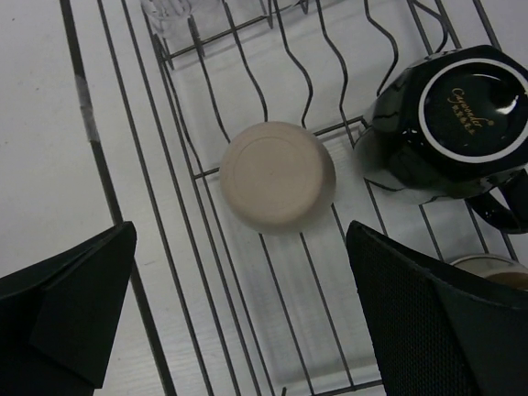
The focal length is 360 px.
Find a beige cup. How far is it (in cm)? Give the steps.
Pixel: (277, 176)
Edge pixels: (277, 121), (277, 233)
Size in pixels = 233 - 121 = 112 px
Real size ≈ 5.7 cm
Depth = focal length × real size / size in pixels = 360 × 5.7 / 112 = 18.3 cm
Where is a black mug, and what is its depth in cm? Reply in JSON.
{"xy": [445, 121], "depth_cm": 15.9}
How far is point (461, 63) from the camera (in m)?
0.156
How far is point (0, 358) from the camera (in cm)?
6.9
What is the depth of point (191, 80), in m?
0.331
